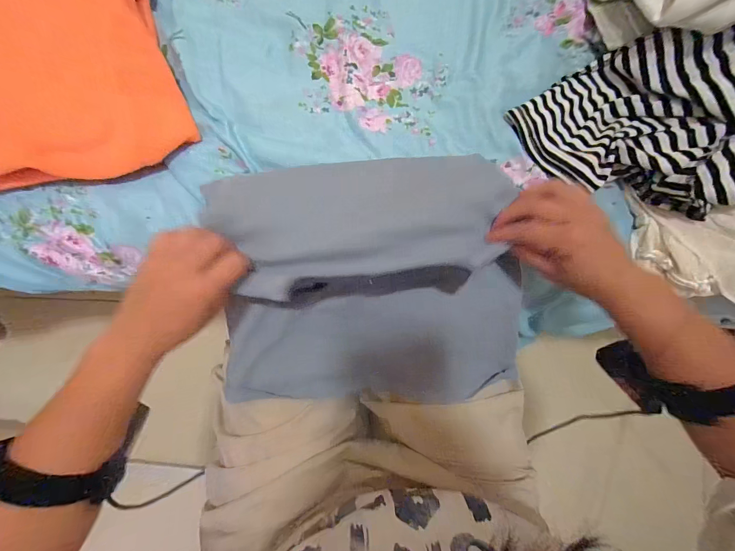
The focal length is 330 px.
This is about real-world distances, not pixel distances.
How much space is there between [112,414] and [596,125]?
1.860ft

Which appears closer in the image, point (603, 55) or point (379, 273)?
point (379, 273)

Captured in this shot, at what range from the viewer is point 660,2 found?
32.7cm

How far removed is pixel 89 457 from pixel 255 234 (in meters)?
0.210

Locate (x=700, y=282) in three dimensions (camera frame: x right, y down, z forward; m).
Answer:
(0.348, 0.007, 0.341)

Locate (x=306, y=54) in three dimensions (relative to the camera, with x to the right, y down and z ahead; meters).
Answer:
(-0.071, -0.257, 0.379)

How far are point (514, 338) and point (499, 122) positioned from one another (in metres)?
0.250

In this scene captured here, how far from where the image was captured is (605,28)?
0.389 metres

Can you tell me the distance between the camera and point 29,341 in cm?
77.8

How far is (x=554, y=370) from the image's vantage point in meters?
0.833

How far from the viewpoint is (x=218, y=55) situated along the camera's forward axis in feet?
1.197

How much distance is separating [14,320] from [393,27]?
102.0 centimetres

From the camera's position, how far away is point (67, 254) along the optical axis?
13.92 inches

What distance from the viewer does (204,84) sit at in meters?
0.359

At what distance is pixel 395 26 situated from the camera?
39.1 cm

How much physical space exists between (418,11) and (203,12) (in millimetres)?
250

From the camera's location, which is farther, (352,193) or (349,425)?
(349,425)

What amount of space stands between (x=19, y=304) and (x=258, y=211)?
2.816ft

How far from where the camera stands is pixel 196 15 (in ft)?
1.206

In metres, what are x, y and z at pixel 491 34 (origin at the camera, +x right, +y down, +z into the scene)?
(0.149, -0.290, 0.392)
